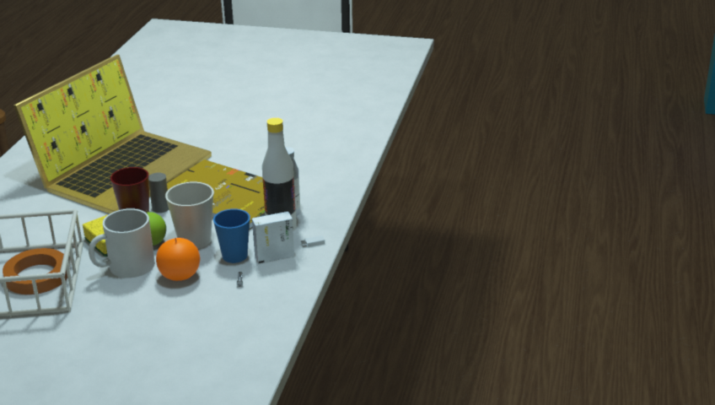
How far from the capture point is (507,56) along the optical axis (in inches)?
187.89

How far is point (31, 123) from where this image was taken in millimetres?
2174

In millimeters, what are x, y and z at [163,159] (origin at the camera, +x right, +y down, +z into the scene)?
(-421, -95, 2312)

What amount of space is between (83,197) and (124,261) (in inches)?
12.19

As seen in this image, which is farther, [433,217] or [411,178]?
[411,178]

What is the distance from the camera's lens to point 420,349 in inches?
117.69

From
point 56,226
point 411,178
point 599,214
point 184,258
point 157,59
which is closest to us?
point 184,258

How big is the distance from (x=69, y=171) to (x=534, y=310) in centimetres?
148.8

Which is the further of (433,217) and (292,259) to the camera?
(433,217)

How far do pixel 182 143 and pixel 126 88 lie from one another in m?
0.177

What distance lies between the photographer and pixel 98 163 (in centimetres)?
230.0

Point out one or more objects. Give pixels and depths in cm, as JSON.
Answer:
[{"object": "bottle", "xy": [278, 174], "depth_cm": 199.3}]

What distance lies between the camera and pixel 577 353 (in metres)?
2.966

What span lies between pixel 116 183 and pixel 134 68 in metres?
0.813

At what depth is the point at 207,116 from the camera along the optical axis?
8.265 ft

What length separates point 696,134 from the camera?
409.3 centimetres

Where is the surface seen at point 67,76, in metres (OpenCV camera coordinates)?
(-1.276, -0.554, 4.663)

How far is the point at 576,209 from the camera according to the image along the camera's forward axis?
362.8 cm
